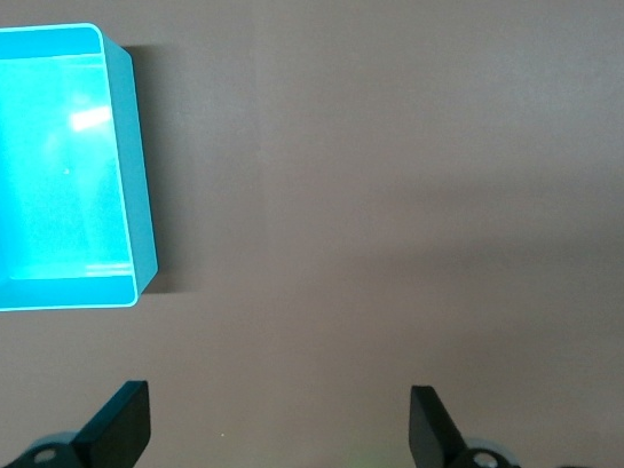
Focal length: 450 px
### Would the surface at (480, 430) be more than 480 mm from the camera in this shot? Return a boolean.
true

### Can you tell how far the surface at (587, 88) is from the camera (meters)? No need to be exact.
0.57 m

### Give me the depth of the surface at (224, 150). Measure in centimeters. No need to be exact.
59 cm

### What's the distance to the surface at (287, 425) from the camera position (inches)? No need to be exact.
27 in

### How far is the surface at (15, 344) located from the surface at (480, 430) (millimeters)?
723 mm

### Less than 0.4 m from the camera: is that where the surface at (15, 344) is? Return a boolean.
false

